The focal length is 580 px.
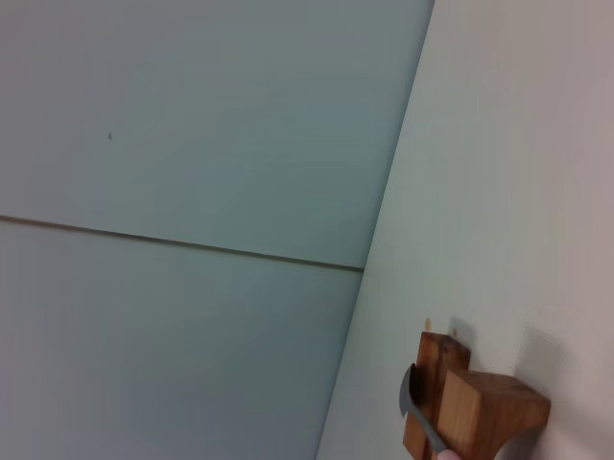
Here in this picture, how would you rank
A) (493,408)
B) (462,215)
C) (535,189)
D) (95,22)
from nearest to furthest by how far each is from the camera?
(493,408)
(535,189)
(462,215)
(95,22)

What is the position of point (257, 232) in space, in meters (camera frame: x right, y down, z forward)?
(-0.046, 0.001, 0.477)

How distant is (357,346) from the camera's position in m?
0.48

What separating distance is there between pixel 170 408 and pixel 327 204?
0.22 metres

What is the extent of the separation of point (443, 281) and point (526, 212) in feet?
0.28

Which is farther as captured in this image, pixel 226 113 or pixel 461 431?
pixel 226 113

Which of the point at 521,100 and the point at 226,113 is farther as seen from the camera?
the point at 226,113

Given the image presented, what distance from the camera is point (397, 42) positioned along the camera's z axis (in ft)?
1.51

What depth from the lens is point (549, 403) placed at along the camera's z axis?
0.737ft

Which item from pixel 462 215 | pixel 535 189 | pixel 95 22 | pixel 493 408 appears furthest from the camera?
pixel 95 22

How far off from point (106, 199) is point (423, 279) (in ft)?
0.82

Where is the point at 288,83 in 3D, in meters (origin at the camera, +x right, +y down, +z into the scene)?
(-0.020, -0.115, 0.454)

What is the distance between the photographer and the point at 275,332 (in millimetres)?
501

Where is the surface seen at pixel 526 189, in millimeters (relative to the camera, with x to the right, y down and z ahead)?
(98, -19, 268)

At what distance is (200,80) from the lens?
17.42 inches

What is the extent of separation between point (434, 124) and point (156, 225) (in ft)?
0.74

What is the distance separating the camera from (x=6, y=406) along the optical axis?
0.48 metres

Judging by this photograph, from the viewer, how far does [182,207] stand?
46.2 cm

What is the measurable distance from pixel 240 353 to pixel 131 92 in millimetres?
230

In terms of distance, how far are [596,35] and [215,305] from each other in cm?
34.8

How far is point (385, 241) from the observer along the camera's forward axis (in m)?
0.46

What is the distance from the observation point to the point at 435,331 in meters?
0.34
